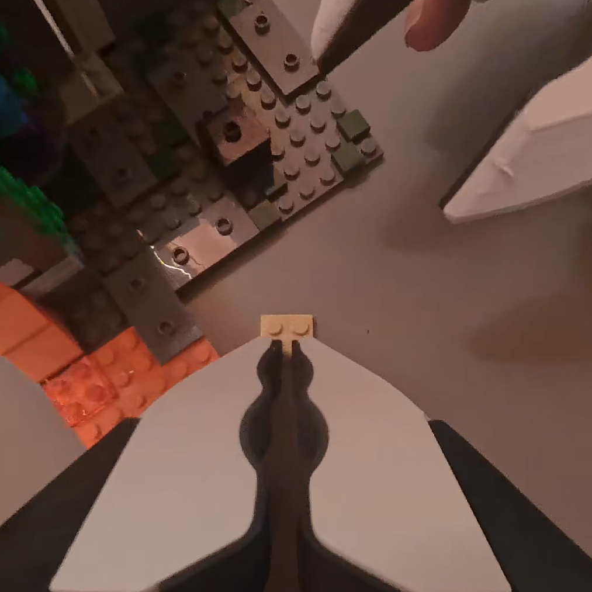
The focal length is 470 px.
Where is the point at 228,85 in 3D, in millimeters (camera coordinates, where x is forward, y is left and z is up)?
(167, 22, 65)

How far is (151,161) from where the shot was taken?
6.21 inches

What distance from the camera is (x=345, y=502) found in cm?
7.2

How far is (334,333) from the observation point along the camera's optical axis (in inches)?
5.80

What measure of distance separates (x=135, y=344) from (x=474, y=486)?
105 millimetres

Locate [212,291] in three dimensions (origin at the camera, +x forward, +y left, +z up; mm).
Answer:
(152, 27, 0)

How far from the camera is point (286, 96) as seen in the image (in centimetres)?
16.4

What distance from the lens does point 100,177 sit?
155 millimetres

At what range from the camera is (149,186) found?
15.4 cm

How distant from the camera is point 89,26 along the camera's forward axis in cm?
16.0

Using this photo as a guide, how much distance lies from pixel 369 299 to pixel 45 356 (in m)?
0.098

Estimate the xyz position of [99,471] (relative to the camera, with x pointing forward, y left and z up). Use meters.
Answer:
(0.076, 0.034, -0.031)

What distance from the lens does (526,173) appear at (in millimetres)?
89

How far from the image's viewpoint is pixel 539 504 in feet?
0.433
